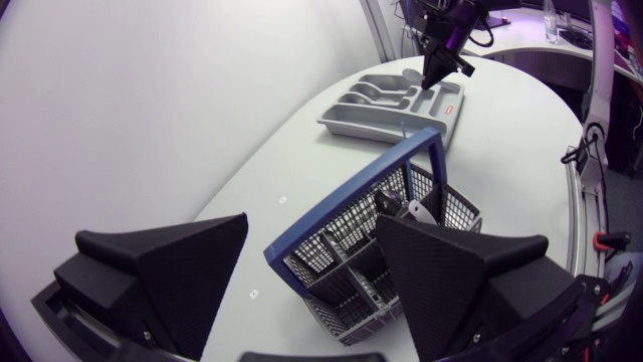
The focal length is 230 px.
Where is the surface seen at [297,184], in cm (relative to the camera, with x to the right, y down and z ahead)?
(-3.5, 5.0, 55.8)

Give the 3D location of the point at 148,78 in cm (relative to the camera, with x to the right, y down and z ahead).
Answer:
(-45.1, -23.4, 47.6)

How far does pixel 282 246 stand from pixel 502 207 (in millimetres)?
373

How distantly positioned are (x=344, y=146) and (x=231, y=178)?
379mm

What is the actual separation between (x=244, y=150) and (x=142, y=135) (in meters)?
0.351

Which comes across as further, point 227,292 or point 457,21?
point 227,292

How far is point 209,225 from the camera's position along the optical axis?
0.073 metres

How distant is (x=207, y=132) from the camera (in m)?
0.645

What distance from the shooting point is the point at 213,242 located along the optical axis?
0.238 ft

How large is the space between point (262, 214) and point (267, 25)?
655mm

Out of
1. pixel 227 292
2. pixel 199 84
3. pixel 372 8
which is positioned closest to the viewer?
pixel 227 292

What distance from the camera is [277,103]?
0.819m

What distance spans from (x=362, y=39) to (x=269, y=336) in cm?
131.4

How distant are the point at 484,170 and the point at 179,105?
776mm

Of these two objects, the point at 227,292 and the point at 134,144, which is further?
the point at 134,144

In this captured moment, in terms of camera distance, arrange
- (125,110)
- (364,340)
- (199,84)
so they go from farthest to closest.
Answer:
(199,84)
(125,110)
(364,340)

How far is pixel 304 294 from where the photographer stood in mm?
234

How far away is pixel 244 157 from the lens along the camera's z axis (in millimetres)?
758

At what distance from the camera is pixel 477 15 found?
249mm

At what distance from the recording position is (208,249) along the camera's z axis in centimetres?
6.9

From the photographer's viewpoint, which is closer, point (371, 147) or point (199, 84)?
point (371, 147)

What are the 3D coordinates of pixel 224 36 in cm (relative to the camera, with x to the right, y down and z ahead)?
(-28.1, -40.9, 61.2)

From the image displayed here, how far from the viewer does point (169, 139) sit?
0.561 m
